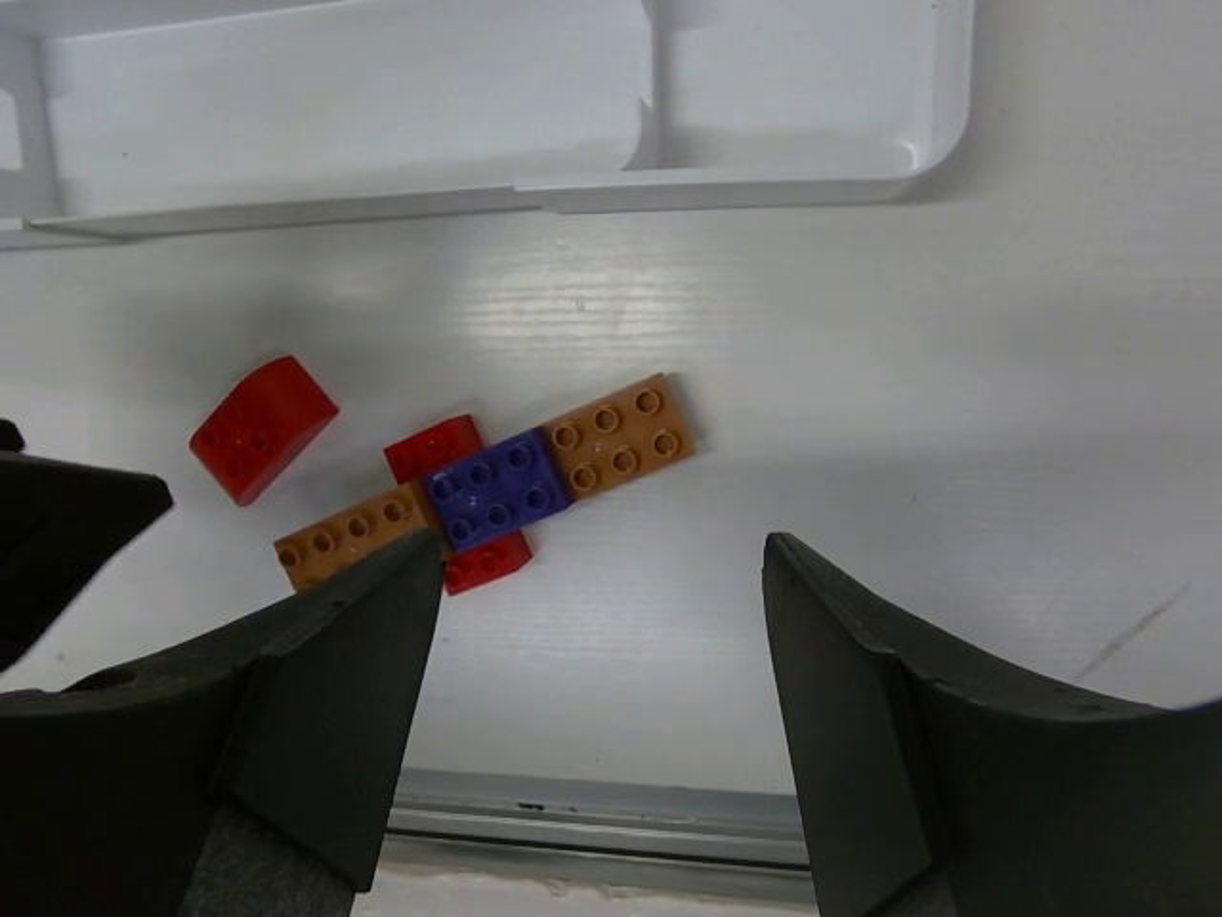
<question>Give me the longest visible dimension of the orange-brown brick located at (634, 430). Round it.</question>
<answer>5 cm</answer>
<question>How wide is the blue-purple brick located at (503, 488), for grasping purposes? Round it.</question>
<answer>3 cm</answer>
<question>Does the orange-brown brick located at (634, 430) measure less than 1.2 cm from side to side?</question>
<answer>no</answer>
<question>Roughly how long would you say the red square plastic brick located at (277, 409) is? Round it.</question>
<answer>6 cm</answer>
